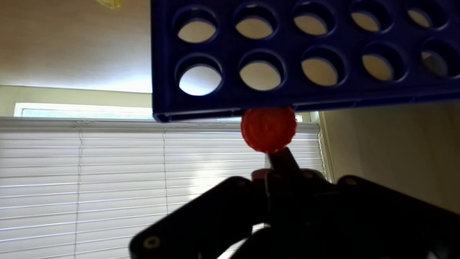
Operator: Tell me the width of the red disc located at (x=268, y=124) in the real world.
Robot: 0.029 m.
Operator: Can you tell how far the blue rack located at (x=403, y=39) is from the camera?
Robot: 0.151 m.
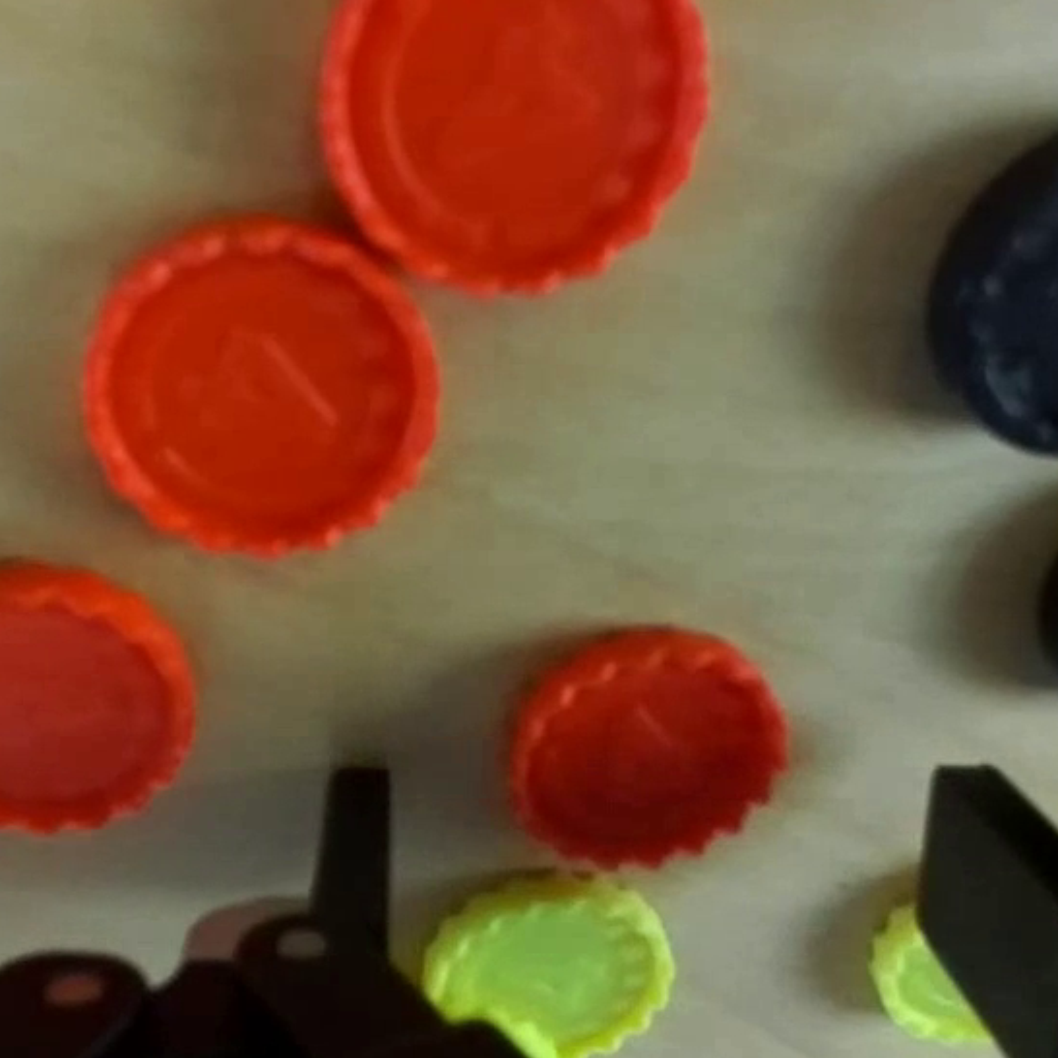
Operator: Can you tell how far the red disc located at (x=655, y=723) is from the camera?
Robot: 0.159 m.
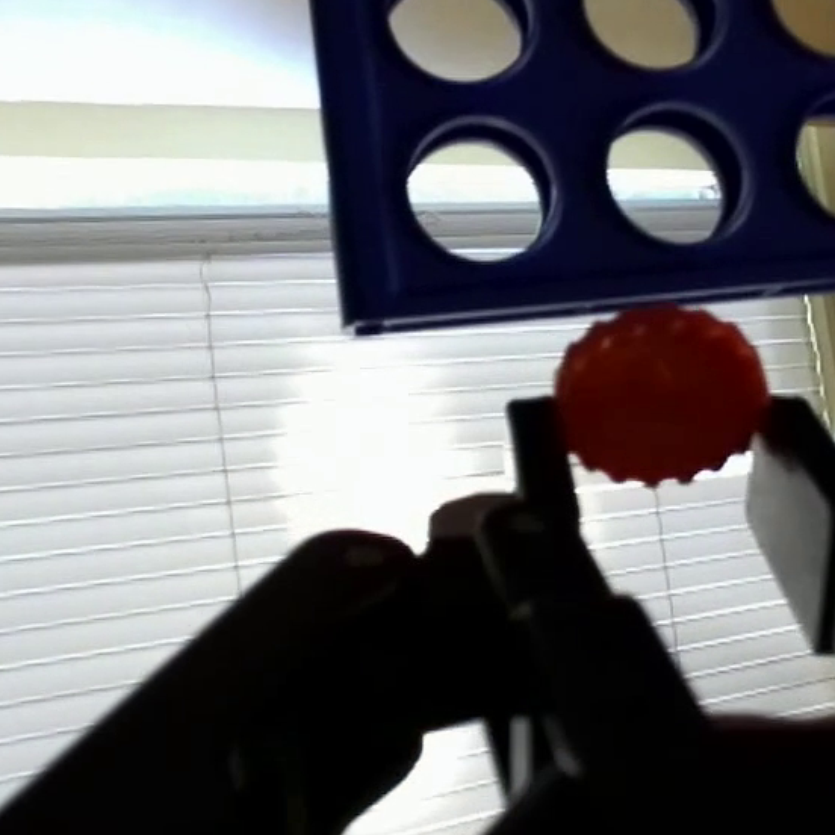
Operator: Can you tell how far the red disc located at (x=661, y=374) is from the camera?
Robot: 0.155 m.
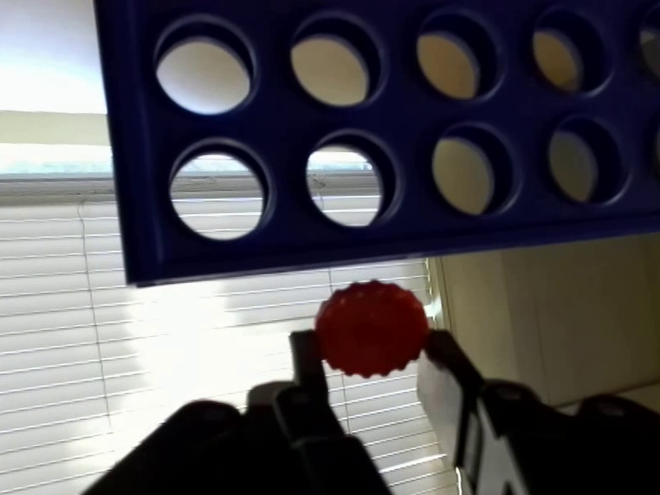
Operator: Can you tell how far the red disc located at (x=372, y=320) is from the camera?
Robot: 0.153 m.
